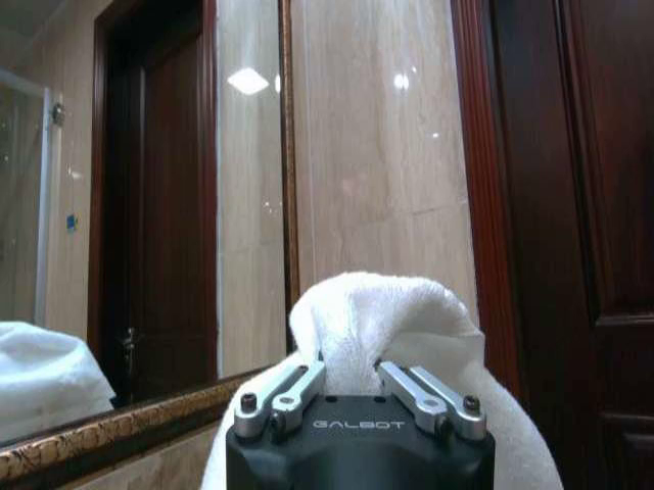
distance camera to the surface at [373, 77]: 89.4 centimeters
the surface at [527, 286] distance from lens: 69.4 centimeters
the surface at [202, 230] vs the surface at [451, 164] nearer: the surface at [451, 164]
lens-to-surface at [351, 246] distance: 87.3 centimeters
the surface at [518, 72] distance from viewpoint: 73.2 centimeters
the surface at [527, 286] → the surface at [373, 77] length: 54.5 centimeters
